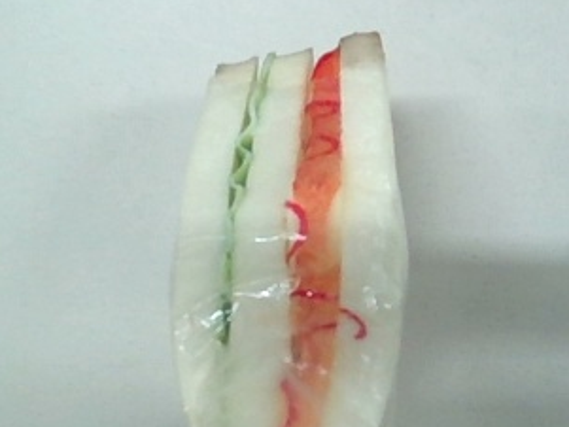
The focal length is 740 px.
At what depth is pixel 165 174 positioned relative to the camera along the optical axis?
0.911ft

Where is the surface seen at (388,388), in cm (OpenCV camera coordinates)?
(2.0, 3.4, 14.1)

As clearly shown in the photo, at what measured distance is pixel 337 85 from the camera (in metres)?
0.186

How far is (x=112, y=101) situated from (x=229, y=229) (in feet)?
0.449

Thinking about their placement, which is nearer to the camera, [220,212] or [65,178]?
[220,212]

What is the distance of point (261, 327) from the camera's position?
14.3cm

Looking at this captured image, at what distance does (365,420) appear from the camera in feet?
0.449

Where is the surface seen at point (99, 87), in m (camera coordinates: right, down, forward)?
(-0.067, -0.046, 0.276)

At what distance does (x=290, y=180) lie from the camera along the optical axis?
0.538 ft

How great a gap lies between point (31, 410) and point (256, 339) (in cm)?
19.0

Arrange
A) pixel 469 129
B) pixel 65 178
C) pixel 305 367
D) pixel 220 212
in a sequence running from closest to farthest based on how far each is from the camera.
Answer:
1. pixel 305 367
2. pixel 220 212
3. pixel 469 129
4. pixel 65 178

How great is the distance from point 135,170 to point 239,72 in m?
0.094

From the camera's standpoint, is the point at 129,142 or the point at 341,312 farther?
the point at 129,142

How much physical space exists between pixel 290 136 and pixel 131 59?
0.120 meters

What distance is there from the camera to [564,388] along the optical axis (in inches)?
10.65

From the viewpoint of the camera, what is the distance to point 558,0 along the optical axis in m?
0.253

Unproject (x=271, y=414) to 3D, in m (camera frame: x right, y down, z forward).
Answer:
(-0.002, 0.038, 0.136)

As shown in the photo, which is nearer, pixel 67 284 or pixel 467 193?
pixel 467 193

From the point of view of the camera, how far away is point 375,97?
180 mm

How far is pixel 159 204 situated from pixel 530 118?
0.458ft

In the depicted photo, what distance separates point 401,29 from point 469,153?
0.166 feet

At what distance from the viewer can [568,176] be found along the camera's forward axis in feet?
0.853

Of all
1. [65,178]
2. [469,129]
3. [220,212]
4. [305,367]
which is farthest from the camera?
[65,178]
